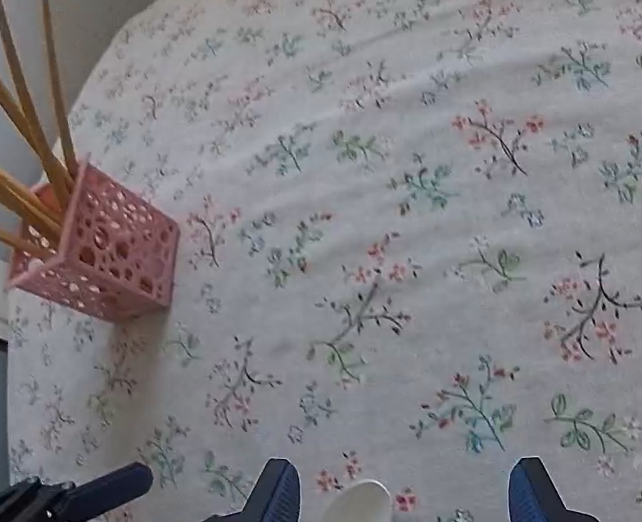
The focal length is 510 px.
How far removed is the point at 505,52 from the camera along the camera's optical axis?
0.983 feet

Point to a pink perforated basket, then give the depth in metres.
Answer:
(98,252), 0.295 metres

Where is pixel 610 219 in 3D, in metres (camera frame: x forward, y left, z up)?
(0.226, -0.145, 0.026)

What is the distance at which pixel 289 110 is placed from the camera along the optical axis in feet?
1.231

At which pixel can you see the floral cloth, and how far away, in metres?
(463, 199), 0.272 metres

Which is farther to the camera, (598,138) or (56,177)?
(56,177)

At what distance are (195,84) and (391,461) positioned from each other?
1.279 feet

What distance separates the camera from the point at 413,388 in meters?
0.243

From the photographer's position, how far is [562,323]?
0.219 m

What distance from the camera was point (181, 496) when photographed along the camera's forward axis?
0.285 m

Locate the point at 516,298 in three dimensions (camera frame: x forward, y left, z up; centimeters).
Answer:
(23.5, -9.6, -1.7)

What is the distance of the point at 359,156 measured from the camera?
12.54 inches

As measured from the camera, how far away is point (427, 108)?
0.309 metres

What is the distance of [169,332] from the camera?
13.36 inches

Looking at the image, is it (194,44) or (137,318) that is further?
(194,44)

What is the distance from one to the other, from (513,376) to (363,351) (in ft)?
0.267

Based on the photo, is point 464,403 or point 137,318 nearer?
point 464,403

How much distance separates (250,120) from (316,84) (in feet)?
0.193

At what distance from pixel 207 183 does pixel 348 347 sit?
18.5 cm
